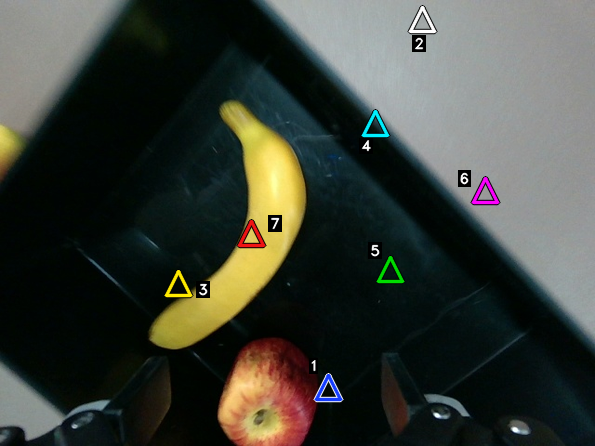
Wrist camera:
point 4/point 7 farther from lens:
point 7
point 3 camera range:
11.6 inches
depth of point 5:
10.7 inches
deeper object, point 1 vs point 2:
point 1
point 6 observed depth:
9.9 inches
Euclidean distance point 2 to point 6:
4.8 inches
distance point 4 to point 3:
8.4 inches
